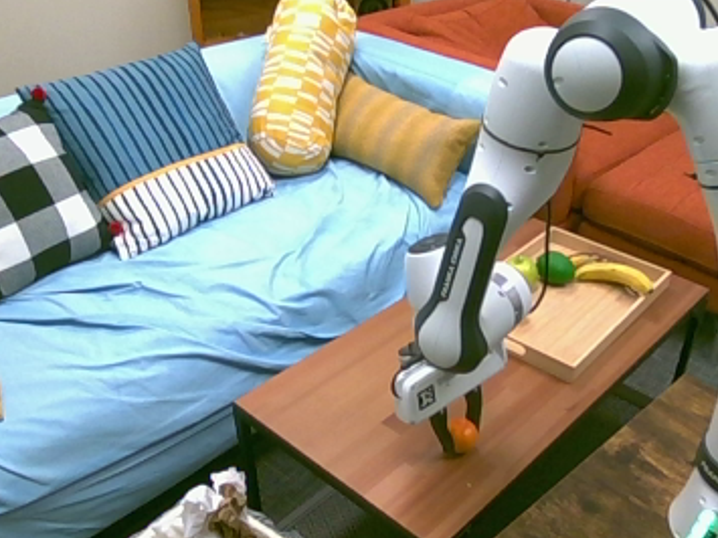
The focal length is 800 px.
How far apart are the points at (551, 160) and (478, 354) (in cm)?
25.1
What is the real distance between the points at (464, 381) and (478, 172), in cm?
37.6
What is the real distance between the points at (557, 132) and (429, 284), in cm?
29.0
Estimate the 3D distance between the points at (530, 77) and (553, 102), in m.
0.035
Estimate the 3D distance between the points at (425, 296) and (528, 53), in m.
0.365
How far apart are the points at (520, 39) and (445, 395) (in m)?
0.526
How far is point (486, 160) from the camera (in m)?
0.917
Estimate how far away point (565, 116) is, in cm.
86.7
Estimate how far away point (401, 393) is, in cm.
113.6
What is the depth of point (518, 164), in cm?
89.7
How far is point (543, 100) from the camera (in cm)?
85.5
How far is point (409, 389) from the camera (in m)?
1.128
